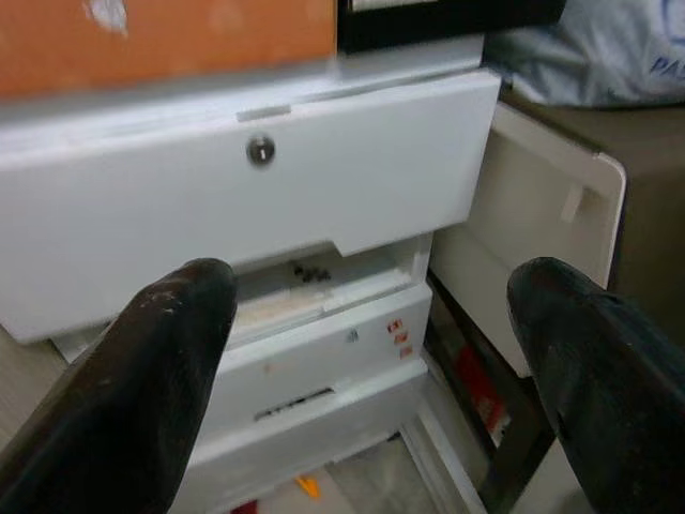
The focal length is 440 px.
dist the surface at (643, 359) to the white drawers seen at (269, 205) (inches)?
11.2 inches
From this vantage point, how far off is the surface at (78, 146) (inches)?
10.2 inches
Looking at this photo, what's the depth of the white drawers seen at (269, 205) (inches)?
12.7 inches
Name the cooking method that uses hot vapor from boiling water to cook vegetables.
Steaming
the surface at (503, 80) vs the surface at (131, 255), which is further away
the surface at (503, 80)
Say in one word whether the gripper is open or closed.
Open
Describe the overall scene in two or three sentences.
Two dark gripper fingers reach toward a white cabinet with several drawers, seen at a tilted angle. The top panel has a round metal lock, and an orange item and a black item rest above it. A pale open door or panel stands to the right, with a silvery bag in the upper corner.
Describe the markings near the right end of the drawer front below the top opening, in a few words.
Small orange-red stickers or marks
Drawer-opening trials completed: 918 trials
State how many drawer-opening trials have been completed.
918 drawer-opening trials have been completed.
